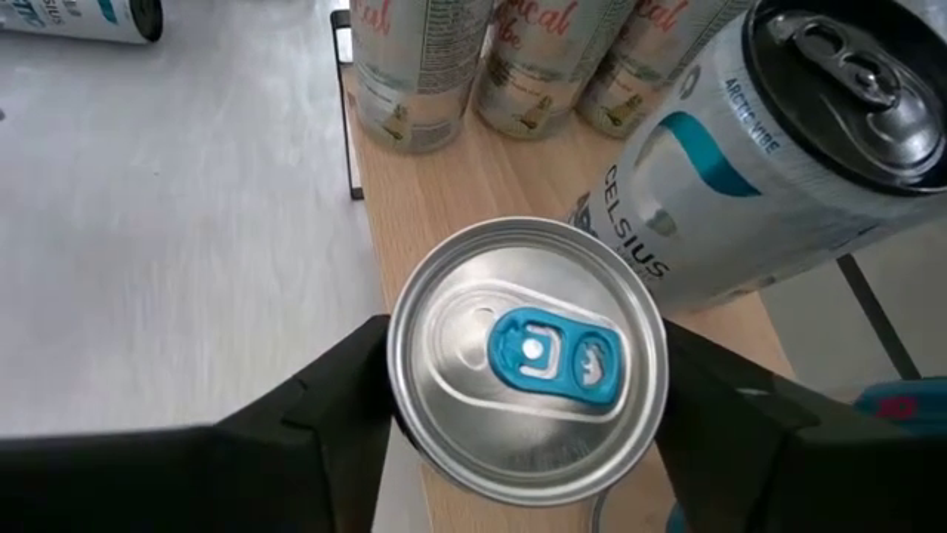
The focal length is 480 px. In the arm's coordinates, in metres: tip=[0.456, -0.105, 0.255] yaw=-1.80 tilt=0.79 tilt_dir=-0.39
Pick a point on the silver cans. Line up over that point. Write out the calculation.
Silver cans: at (511, 67)
Where the gripper would land: (515, 346)
Gap right in the picture ~ 0.018 m
Gap up in the picture ~ 0.148 m
Picture right, in the arm's axes = (cos(yaw), sin(yaw)) = (cos(-1.80), sin(-1.80)) = (-0.227, -0.974)
Picture up, in the arm's axes = (-sin(yaw), cos(yaw)) = (0.974, -0.227)
Move = gap right * picture right + gap up * picture up = 0.018 * (-0.227, -0.974) + 0.148 * (0.974, -0.227) = (0.140, -0.051) m
Target = tip + move = (0.456, -0.105) + (0.140, -0.051) = (0.596, -0.156) m
Distance to move = sqrt(0.140**2 + (-0.051)**2) = 0.149 m
Already lined up (within 0.02 m)? 0.149 >= 0.02, so no
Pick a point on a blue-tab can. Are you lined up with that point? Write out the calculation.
Blue-tab can: at (526, 356)
Where the gripper would land: (515, 346)
Gap right in the picture ~ -0.003 m
Gap up in the picture ~ -0.007 m
Picture right, in the arm's axes = (cos(yaw), sin(yaw)) = (cos(-1.80), sin(-1.80)) = (-0.227, -0.974)
Picture up, in the arm's axes = (-sin(yaw), cos(yaw)) = (0.974, -0.227)
Move = gap right * picture right + gap up * picture up = -0.003 * (-0.227, -0.974) + (-0.007) * (0.974, -0.227) = (-0.006, 0.005) m
Target = tip + move = (0.456, -0.105) + (-0.006, 0.005) = (0.450, -0.100) m
Distance to move = sqrt((-0.006)**2 + 0.005**2) = 0.008 m
Lined up (within 0.02 m)? 0.008 < 0.02, so yes
